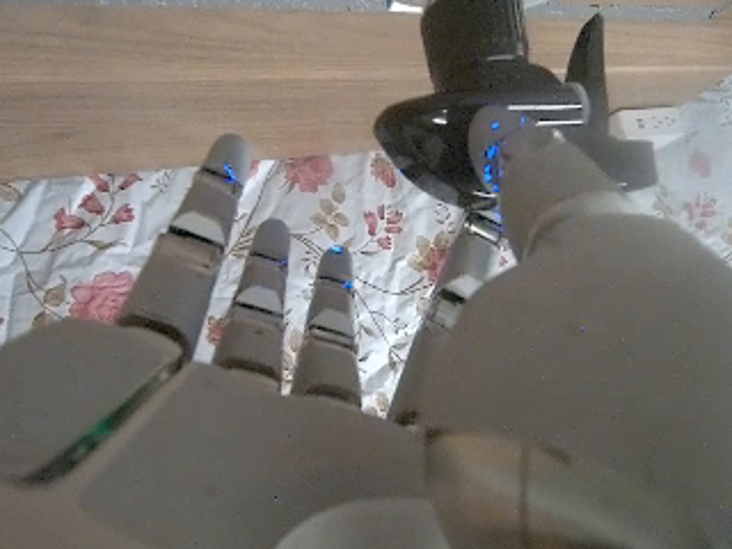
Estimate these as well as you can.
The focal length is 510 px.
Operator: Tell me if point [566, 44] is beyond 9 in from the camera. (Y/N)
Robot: Y
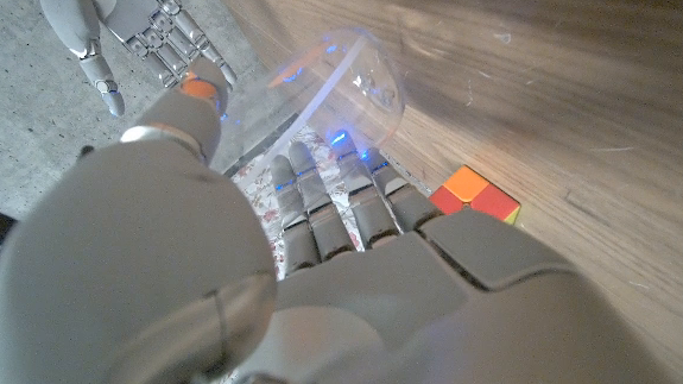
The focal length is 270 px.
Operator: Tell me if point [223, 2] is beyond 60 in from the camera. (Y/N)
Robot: N
